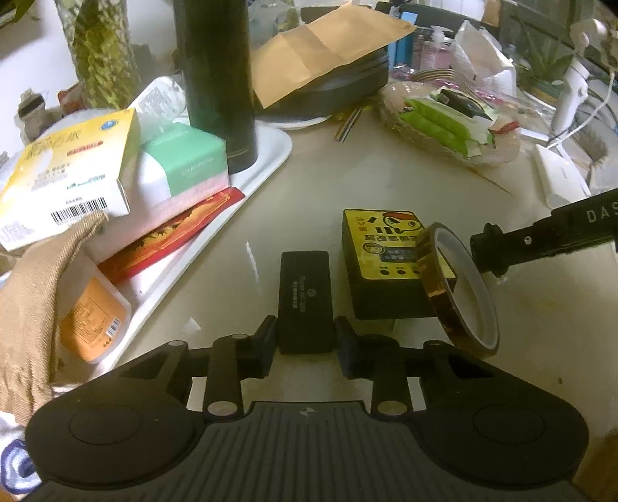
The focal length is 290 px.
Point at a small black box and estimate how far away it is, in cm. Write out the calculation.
Position in the image: (305, 324)
Endpoints: (279, 302), (331, 301)
Apparent size = √((331 - 279)² + (302 - 301)²) = 52 px
True size ≈ 2.9 cm
Depth = focal length · true size / apparent size = 290 · 2.9 / 52 = 16.2 cm
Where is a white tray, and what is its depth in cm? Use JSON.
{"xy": [151, 285], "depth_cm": 18.1}
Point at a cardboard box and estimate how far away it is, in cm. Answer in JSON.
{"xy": [78, 171], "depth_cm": 12.8}
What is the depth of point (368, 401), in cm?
14.3
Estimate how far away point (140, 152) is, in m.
0.19
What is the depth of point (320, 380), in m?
0.15
